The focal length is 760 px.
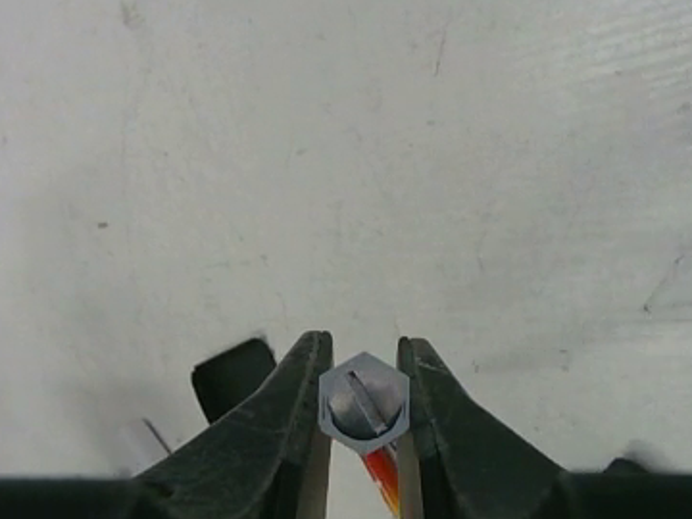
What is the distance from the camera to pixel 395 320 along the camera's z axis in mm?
289

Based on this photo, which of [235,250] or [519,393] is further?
[235,250]

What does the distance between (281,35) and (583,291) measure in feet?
0.492

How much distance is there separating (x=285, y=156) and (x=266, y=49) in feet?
0.141

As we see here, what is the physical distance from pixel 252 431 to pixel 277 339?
25.5 cm

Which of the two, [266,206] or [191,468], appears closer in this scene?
[191,468]

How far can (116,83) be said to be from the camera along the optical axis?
0.386m

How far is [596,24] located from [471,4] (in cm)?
4.2

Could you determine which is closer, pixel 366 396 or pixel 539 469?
pixel 539 469

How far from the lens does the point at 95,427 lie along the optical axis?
1.752 ft

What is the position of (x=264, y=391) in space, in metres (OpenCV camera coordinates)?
(-0.012, 0.019, 0.110)

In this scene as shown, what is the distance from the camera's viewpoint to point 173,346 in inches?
16.53

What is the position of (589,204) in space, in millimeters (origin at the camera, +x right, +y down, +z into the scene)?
(71, -16, 218)

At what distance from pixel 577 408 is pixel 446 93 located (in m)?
0.110

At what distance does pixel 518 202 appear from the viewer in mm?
235

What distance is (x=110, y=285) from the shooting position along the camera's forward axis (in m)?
0.455

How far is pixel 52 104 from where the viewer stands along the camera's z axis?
443 millimetres

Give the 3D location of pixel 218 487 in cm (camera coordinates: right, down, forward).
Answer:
(-1.2, 2.2, 7.4)

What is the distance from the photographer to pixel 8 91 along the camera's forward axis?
1.576ft

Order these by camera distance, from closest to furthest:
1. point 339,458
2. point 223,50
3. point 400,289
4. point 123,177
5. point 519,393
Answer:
point 519,393 → point 400,289 → point 223,50 → point 339,458 → point 123,177

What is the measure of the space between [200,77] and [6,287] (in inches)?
12.93

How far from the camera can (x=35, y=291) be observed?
542mm

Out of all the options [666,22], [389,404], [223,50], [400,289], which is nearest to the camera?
[389,404]
